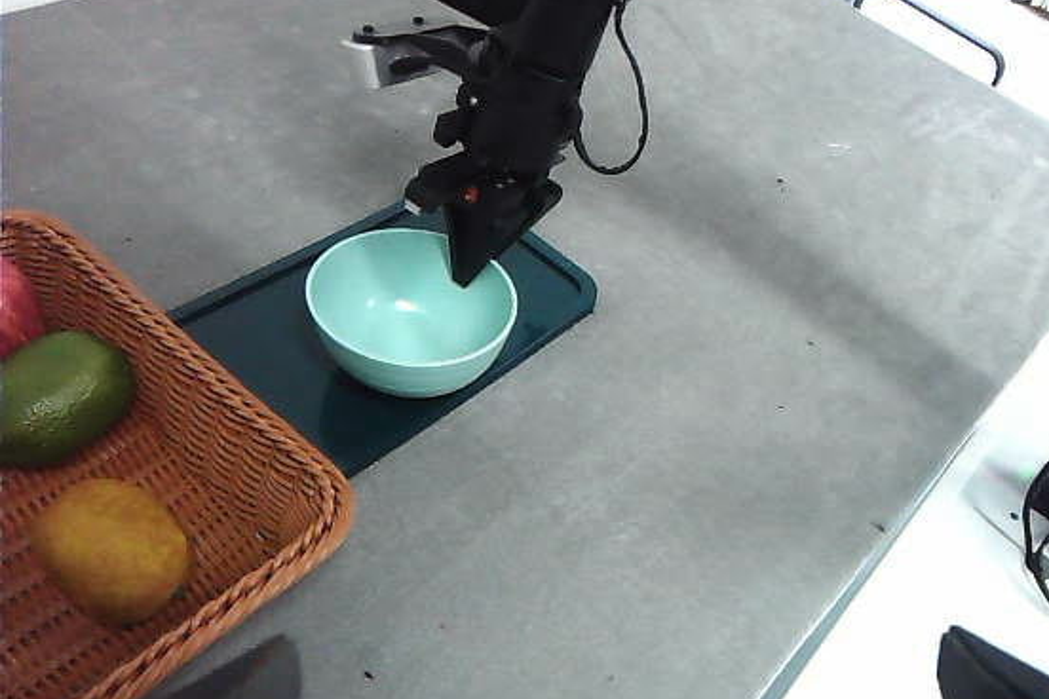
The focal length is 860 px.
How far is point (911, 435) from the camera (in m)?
0.61
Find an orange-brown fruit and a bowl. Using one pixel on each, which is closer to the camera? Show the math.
Orange-brown fruit: pixel (111, 547), depth ≈ 38.6 cm
Bowl: pixel (409, 310), depth ≈ 56.6 cm
Depths: 38.6 < 56.6
Closer to the camera: orange-brown fruit
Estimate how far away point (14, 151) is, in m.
0.60
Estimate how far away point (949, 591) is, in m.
0.53
